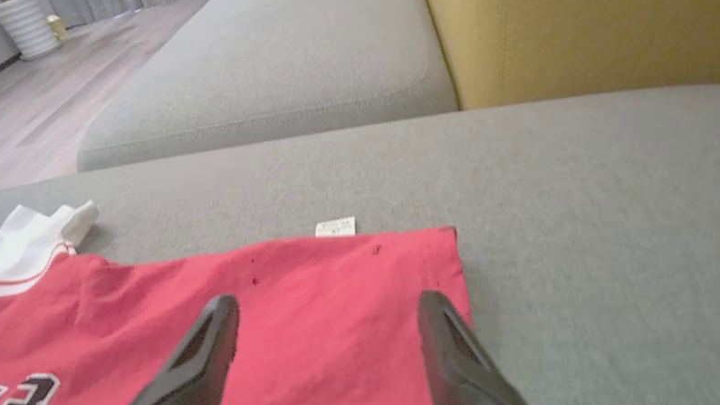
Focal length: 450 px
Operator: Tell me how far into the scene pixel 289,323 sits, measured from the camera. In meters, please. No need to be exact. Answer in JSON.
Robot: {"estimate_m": 0.22}
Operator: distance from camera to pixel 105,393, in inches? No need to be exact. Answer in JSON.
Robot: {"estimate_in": 8}
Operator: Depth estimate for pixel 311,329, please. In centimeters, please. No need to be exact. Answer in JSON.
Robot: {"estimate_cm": 21}
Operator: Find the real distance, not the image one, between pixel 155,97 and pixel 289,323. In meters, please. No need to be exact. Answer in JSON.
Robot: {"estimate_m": 0.56}
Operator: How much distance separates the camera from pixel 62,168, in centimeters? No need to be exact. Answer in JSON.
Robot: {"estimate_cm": 142}
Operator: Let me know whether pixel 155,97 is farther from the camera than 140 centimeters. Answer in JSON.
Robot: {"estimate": false}
